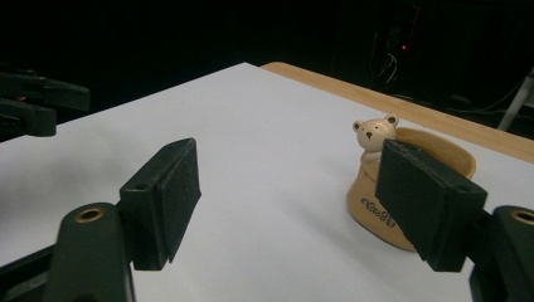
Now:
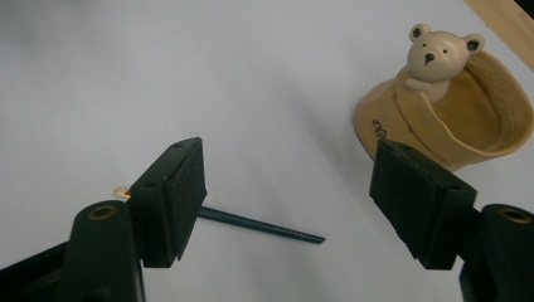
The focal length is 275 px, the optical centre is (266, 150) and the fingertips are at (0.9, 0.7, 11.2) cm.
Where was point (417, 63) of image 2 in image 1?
[364, 141]
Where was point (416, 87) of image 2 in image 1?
[373, 158]
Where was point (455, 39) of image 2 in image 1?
[379, 120]
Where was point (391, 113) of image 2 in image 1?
[369, 186]
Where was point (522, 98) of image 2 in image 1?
[456, 147]
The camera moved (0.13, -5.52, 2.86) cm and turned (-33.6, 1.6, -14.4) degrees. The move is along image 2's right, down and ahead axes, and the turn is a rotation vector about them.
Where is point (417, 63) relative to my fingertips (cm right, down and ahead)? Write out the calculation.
Same point in image 1: (364, 141)
Lens distortion: small
Without the rotation = (364, 141) rotated by (33.6, -1.6, 14.4) degrees = (395, -11)
Shift in y = -11 - 63 = -74 px
Pixels from centre = -11 - 150 = -161 px
Depth = (focal length × move down - pixels from centre × move ahead) / shift = (275 × (-5.52) - (-161) × 2.86) / (-74) = (-1518 - (-460.46)) / (-74) = -1057.54 / (-74) = 14.3 cm
Right of the camera = (x - centre x) × depth / focal length = (417 - 266) × 14.3 / 275 = 7.9 cm
Down from the camera = (y - centre y) × depth / focal length = (63 - 150) × 14.3 / 275 = -4.5 cm
Offset = (right, down, depth) - fingertips = (7.9, -4.5, 14.3) - (0.9, 0.7, 11.2) = (7.0, -5.2, 3.1) cm
Is that point where the fingertips would close? no
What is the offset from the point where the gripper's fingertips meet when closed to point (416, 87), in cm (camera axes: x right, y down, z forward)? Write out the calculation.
Same point in image 1: (373, 158)
Lens distortion: small
Without the rotation = (373, 158) rotated by (33.6, -1.6, 14.4) degrees = (395, 14)
Shift in y = 14 - 87 = -73 px
Pixels from centre = 14 - 150 = -136 px
Depth = (focal length × move down - pixels from centre × move ahead) / shift = (275 × (-5.52) - (-136) × 2.86) / (-73) = (-1518 - (-388.96)) / (-73) = -1129.04 / (-73) = 15.5 cm
Right of the camera = (x - centre x) × depth / focal length = (416 - 266) × 15.5 / 275 = 8.5 cm
Down from the camera = (y - centre y) × depth / focal length = (87 - 150) × 15.5 / 275 = -3.6 cm
Offset = (right, down, depth) - fingertips = (8.5, -3.6, 15.5) - (0.9, 0.7, 11.2) = (7.6, -4.3, 4.3) cm
Is that point where the fingertips would close? no
